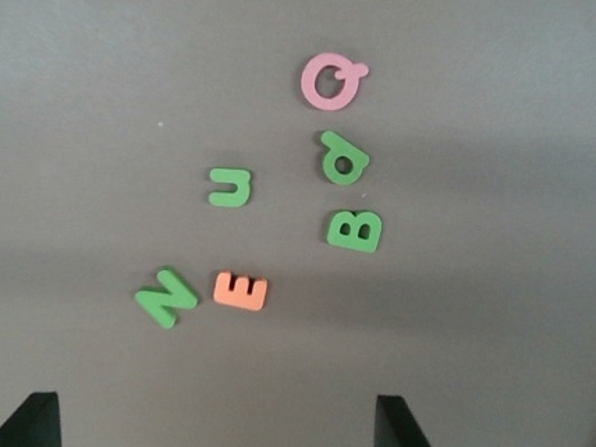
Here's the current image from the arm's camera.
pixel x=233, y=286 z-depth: 344 mm
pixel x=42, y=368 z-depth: 352 mm
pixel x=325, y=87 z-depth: 320 mm
